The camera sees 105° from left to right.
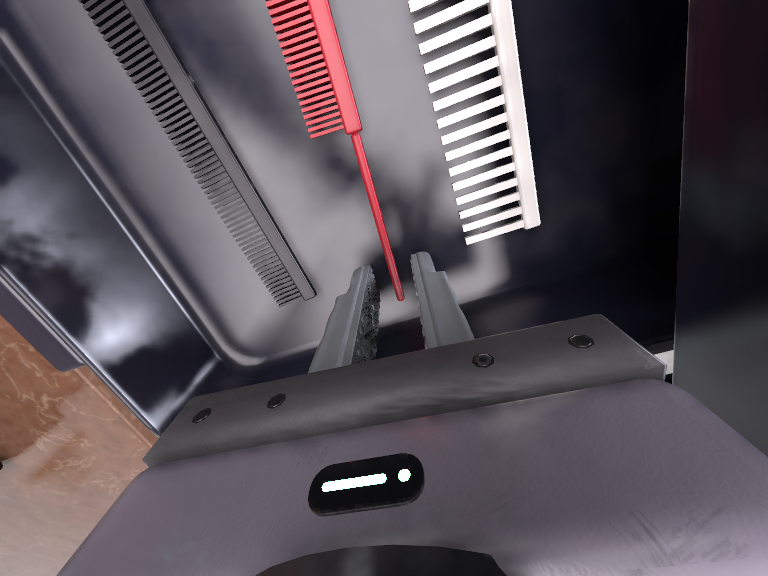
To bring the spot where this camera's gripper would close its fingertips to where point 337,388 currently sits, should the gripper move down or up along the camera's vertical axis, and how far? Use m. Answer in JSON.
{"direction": "down", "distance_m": 0.031}

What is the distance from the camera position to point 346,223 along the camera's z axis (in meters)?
0.175

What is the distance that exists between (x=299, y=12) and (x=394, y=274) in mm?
132

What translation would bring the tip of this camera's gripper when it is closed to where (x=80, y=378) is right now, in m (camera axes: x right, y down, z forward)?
(-1.086, 0.329, 0.868)

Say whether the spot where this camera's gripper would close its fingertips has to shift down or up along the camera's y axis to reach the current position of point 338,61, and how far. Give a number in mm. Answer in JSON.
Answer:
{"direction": "up", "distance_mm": 99}

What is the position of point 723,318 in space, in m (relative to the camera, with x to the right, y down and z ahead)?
(0.085, 0.008, 0.074)

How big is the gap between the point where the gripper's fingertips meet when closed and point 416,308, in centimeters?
2.8

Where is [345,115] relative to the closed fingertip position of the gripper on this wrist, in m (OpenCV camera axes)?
(-0.026, -0.079, -0.038)

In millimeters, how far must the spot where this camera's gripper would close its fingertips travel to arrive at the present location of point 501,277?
67

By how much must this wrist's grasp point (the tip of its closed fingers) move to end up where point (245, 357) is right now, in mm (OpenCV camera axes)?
(-108, 58, 32)

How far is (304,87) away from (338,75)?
18 millimetres

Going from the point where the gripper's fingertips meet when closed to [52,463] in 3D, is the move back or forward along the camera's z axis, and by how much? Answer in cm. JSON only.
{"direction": "forward", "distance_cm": 107.1}

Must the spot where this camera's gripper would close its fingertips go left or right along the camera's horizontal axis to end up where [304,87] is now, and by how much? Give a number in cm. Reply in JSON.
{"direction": "left", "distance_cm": 4.5}

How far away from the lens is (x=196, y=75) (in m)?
0.146

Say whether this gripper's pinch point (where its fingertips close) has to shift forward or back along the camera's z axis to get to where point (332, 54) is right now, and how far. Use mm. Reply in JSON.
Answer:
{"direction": "back", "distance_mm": 48}

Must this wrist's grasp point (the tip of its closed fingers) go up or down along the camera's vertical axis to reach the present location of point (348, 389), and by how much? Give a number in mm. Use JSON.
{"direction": "down", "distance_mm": 31}

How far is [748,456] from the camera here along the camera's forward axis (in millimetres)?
38

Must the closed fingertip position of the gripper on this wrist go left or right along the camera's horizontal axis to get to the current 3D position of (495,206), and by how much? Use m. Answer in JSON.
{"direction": "right", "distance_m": 0.055}

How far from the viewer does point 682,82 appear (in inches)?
5.60
